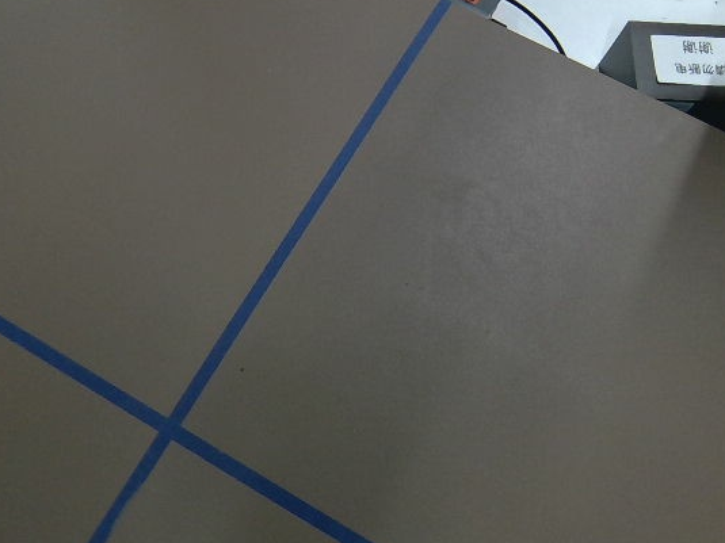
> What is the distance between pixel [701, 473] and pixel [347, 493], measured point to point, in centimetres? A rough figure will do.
Roughly 24 cm.
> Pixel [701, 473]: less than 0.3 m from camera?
Nope.
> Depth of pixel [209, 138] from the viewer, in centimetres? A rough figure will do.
That's 47 cm.
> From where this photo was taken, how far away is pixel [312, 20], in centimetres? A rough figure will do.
Estimated at 51 cm.
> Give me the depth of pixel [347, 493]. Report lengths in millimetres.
It's about 414 mm away.
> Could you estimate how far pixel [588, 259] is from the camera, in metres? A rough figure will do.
0.46 m.
